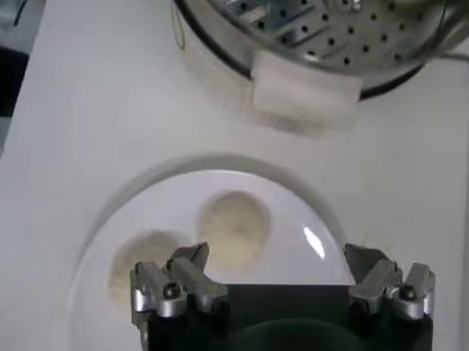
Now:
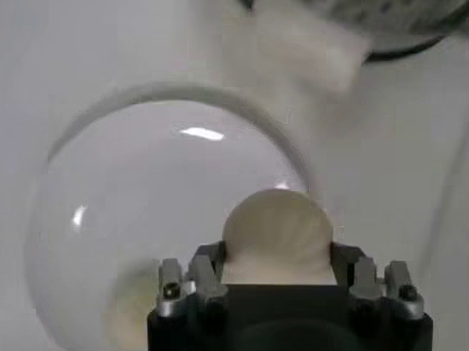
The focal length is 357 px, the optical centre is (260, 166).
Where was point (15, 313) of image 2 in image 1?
out of view
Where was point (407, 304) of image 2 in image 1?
on the gripper
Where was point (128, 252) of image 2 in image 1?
hidden
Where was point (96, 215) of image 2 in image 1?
hidden
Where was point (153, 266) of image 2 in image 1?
hidden
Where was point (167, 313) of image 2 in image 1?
on the gripper
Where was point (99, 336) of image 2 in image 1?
out of view
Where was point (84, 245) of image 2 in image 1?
hidden
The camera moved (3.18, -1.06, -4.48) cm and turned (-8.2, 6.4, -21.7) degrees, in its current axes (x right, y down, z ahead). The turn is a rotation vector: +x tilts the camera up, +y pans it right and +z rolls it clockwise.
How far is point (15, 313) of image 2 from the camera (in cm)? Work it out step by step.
In image 1: out of view, so can't triangulate
Depth: about 41.7 cm
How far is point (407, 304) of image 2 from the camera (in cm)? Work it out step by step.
In image 1: it moves with the camera, so can't triangulate
Depth: about 14.6 cm
